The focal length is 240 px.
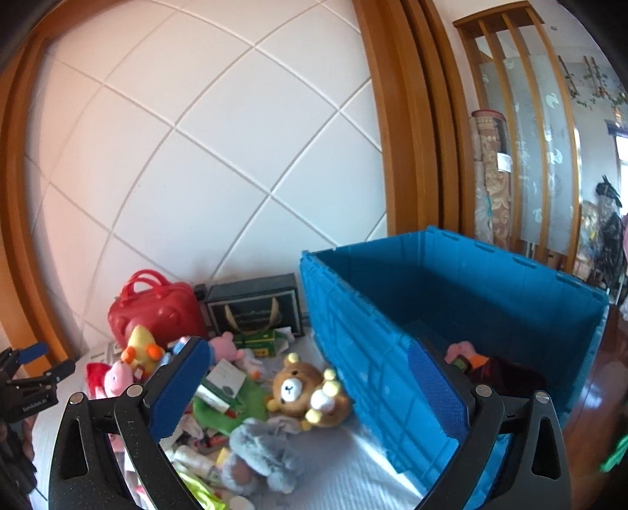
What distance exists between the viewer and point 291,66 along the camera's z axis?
659mm

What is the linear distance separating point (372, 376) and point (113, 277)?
0.908 meters

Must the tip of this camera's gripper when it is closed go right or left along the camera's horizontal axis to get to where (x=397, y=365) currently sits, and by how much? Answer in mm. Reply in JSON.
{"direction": "right", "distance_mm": 90}

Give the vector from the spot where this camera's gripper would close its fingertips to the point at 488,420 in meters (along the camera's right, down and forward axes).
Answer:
(0.054, 0.011, -0.081)

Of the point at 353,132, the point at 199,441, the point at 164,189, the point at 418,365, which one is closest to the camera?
the point at 418,365

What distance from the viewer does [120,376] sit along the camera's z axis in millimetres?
383

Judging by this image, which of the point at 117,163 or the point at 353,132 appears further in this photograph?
the point at 353,132

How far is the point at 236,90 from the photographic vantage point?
2.104 ft

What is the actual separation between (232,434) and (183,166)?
76.4cm

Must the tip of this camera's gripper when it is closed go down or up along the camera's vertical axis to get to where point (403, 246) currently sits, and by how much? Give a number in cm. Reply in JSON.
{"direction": "up", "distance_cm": 9.7}

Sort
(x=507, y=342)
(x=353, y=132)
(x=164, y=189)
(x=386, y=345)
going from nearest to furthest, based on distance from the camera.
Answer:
1. (x=386, y=345)
2. (x=507, y=342)
3. (x=164, y=189)
4. (x=353, y=132)

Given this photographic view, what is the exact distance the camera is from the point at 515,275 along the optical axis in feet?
1.244

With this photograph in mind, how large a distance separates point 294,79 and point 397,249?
69.9 centimetres

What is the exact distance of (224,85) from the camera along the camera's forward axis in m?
0.620

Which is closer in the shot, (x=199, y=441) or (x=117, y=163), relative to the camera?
(x=199, y=441)

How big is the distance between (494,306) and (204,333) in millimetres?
787

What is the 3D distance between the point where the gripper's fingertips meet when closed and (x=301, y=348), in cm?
59.3

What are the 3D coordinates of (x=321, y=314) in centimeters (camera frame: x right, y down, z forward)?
(2.5, 9.0, 46.6)

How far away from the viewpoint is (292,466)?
297 mm

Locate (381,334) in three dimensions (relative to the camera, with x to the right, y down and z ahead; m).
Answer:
(0.083, 0.077, 0.264)

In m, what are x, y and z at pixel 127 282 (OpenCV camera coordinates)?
(-0.506, 0.042, 0.538)

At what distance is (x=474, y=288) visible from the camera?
501 mm

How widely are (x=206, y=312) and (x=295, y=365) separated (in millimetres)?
374

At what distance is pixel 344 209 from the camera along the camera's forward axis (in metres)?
0.898

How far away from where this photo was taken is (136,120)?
0.555 metres

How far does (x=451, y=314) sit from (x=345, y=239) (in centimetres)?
49.5

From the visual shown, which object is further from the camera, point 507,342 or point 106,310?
point 106,310
